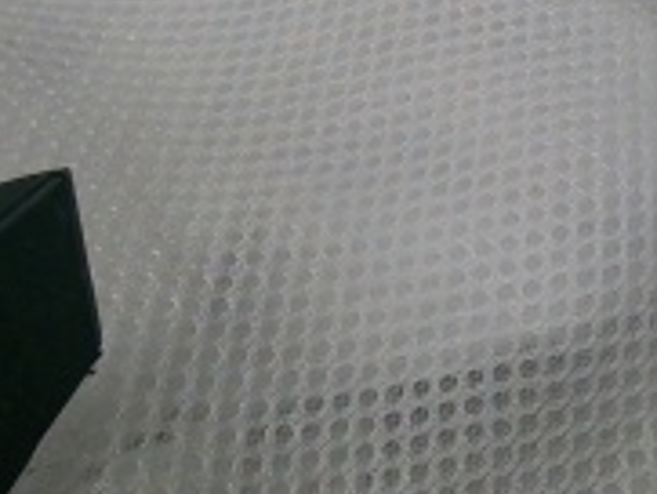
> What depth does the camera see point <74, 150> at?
5.9 in
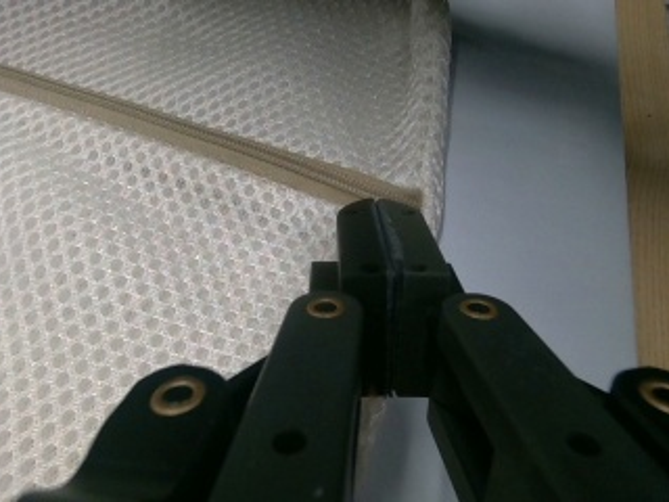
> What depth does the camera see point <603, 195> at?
5.0 in
